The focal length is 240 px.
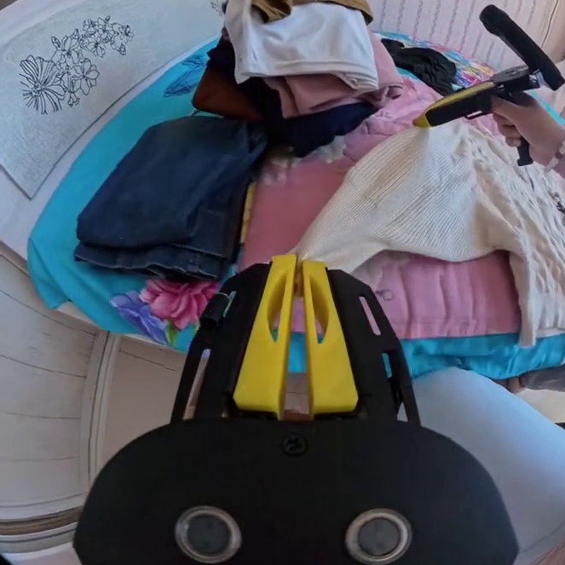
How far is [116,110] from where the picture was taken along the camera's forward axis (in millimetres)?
527

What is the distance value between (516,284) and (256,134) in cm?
52.2

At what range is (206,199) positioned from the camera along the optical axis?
30.9 cm

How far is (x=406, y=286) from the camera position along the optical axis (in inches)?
12.26

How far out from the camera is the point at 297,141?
1.199 ft

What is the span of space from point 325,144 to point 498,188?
0.367 metres

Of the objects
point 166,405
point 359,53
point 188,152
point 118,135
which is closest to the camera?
point 359,53

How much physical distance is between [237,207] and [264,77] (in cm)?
21.1

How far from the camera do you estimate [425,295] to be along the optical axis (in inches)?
12.11

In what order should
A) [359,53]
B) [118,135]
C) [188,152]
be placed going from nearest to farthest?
[359,53]
[188,152]
[118,135]

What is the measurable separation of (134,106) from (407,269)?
2.906ft

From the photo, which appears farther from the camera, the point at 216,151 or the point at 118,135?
the point at 118,135

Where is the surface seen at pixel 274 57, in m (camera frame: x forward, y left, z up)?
(0.260, 0.020, 0.333)

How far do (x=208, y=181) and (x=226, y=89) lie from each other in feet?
0.892

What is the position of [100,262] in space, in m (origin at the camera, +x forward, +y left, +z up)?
(0.320, 0.288, 0.023)

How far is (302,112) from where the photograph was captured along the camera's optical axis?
30.7 cm

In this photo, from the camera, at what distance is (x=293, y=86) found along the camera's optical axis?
0.287 meters

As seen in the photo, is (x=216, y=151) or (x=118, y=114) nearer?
(x=216, y=151)

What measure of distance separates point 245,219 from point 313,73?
0.257 m

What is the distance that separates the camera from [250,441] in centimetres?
5.2

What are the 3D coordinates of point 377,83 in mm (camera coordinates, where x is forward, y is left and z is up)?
(272, -143, 308)

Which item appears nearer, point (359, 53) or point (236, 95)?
point (359, 53)

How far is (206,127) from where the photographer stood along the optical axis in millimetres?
389
